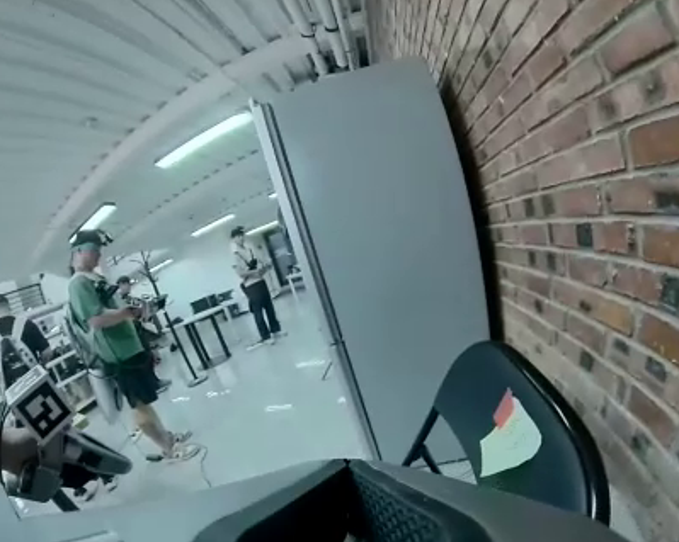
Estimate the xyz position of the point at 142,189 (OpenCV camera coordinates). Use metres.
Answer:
(-2.421, -1.122, 2.821)

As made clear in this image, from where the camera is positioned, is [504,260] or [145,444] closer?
[504,260]

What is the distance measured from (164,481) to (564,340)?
2005mm

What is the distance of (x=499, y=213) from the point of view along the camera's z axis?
0.562 m

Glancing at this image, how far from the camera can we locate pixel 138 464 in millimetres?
1245

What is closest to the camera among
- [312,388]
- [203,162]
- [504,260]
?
[504,260]

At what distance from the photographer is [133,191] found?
272.9cm

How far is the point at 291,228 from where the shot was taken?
30.84 inches

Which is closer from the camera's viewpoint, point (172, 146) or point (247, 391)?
point (247, 391)

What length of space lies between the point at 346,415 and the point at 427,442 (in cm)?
70.2

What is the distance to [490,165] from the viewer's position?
0.554 metres

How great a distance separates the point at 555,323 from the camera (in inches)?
14.83

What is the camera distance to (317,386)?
183.7 centimetres

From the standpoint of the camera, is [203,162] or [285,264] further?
[285,264]

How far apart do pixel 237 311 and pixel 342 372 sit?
3512 millimetres

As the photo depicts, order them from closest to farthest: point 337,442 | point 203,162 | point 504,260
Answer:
point 504,260 < point 337,442 < point 203,162

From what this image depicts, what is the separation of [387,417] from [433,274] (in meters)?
0.532

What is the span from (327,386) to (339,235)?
141.9cm

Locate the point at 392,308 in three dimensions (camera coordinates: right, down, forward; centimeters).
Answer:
(15.9, 11.0, 76.0)

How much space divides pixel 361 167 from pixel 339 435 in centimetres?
127.8

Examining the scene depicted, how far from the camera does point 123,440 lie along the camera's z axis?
5.177 ft

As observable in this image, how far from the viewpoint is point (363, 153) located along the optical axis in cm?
71.9

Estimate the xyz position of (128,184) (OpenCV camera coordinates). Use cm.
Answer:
(-239.1, -111.1, 254.2)
